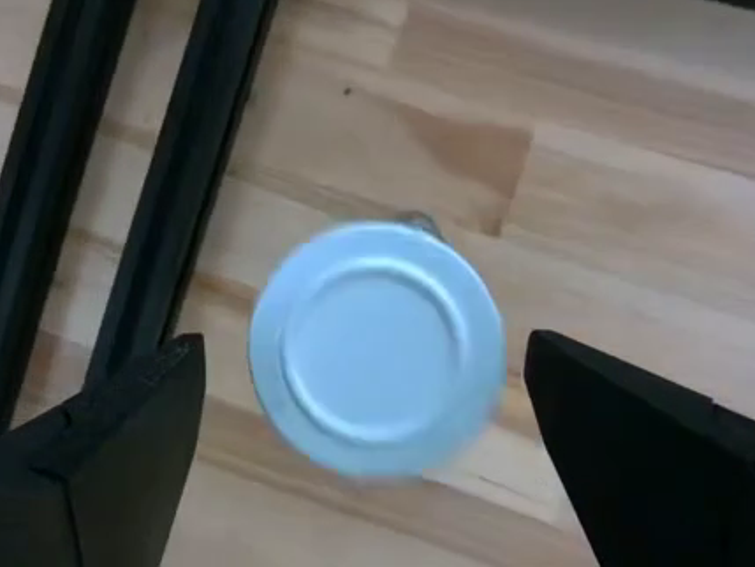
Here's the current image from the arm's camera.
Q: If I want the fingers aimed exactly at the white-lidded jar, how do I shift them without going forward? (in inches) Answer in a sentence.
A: To center the white-lidded jar on the tool axis, the gripper moves 0.0 inches right and 0.3 inches up.
